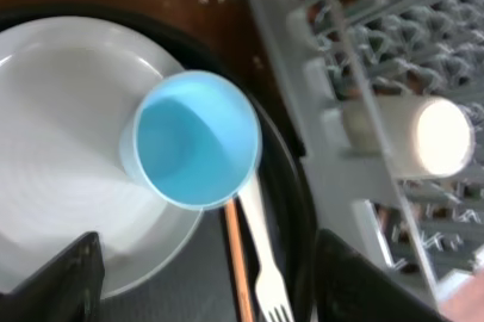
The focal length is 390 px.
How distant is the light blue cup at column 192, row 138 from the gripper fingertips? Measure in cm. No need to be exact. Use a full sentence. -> The Euclidean distance from the gripper fingertips to the light blue cup at column 192, row 138 is 20 cm.
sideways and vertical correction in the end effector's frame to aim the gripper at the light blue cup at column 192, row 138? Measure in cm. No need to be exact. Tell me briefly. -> Go 1 cm to the left and 7 cm down.
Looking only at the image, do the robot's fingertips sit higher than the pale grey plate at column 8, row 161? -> No.
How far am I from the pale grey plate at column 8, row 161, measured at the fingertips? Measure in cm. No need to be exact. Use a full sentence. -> The distance separating the pale grey plate at column 8, row 161 from the fingertips is 21 cm.
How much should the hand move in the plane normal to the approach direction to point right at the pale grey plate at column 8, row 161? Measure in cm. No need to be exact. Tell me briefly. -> You'd move 13 cm to the left and 7 cm down.
